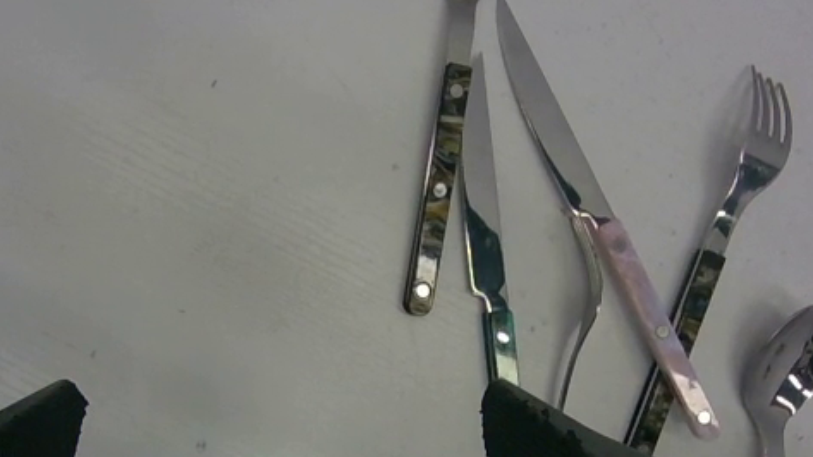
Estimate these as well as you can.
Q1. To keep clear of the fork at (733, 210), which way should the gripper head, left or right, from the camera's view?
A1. left

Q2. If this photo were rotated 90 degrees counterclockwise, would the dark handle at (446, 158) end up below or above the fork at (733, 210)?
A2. below

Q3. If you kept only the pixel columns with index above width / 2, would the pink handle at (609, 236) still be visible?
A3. yes

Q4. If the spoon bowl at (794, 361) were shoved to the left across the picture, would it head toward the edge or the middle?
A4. the middle

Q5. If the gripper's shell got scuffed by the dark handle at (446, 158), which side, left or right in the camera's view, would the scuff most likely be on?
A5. right

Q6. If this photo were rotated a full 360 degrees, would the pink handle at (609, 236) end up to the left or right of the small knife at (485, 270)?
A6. right

